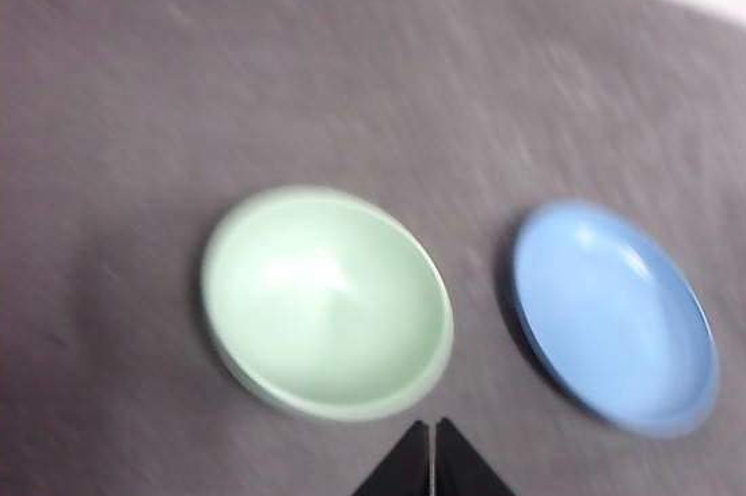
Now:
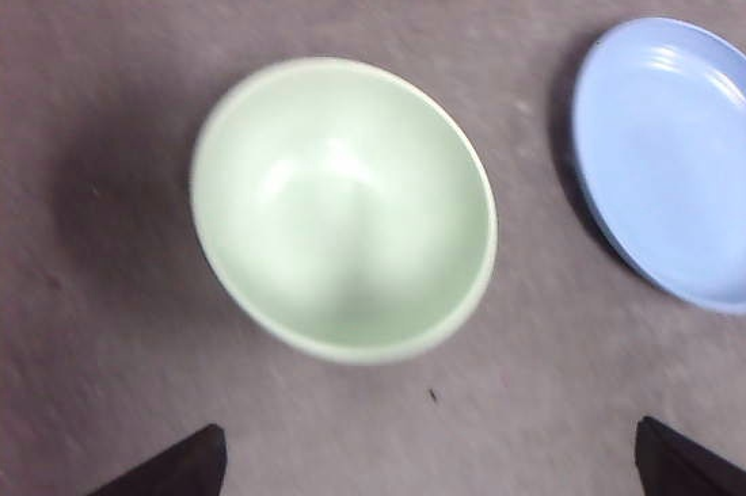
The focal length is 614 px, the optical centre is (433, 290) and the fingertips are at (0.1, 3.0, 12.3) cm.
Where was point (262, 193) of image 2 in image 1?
[259, 287]
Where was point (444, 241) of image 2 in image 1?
[405, 341]
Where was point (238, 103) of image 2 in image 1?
[254, 218]
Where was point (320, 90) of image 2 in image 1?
[320, 216]
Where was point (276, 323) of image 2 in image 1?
[265, 381]
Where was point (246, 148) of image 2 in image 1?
[253, 248]
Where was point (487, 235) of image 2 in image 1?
[440, 340]
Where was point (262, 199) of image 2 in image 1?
[258, 293]
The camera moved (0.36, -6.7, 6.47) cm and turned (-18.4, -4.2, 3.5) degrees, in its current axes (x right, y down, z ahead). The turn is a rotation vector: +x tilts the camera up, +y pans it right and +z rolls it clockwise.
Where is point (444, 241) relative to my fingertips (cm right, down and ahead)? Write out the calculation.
Match in image 1: (405, 341)
Lens distortion: small
Corrected for the turn = (405, 341) rotated by (18.4, 4.2, -3.5) degrees = (447, 141)
Shift in y = 141 - 241 = -100 px
Pixels from centre = 141 - 290 = -149 px
Depth = (focal length * move down - pixels from centre * move ahead) / shift = (614 * (-6.7) - (-149) * 6.47) / (-100) = (-4113.8 - (-964.03)) / (-100) = -3149.77 / (-100) = 31.5 cm
Right of the camera = (x - centre x) * depth / focal length = (444 - 433) * 31.5 / 614 = 0.6 cm
Down from the camera = (y - centre y) * depth / focal length = (241 - 290) * 31.5 / 614 = -2.5 cm
Offset = (right, down, depth) - fingertips = (0.6, -2.5, 31.5) - (0.1, 3.0, 12.3) = (0.5, -5.5, 19.2) cm
Would the fingertips close on that exact spot? no
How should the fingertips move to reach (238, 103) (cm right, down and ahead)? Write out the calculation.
Match in image 1: (254, 218)
Lens distortion: small
Corrected for the turn = (254, 218) rotated by (18.4, 4.2, -3.5) degrees = (277, 17)
Shift in y = 17 - 103 = -86 px
Pixels from centre = 17 - 290 = -273 px
Depth = (focal length * move down - pixels from centre * move ahead) / shift = (614 * (-6.7) - (-273) * 6.47) / (-86) = (-4113.8 - (-1766.31)) / (-86) = -2347.49 / (-86) = 27.3 cm
Right of the camera = (x - centre x) * depth / focal length = (238 - 433) * 27.3 / 614 = -8.7 cm
Down from the camera = (y - centre y) * depth / focal length = (103 - 290) * 27.3 / 614 = -8.3 cm
Offset = (right, down, depth) - fingertips = (-8.7, -8.3, 27.3) - (0.1, 3.0, 12.3) = (-8.8, -11.3, 15.0) cm
Would the fingertips close on that exact spot? no
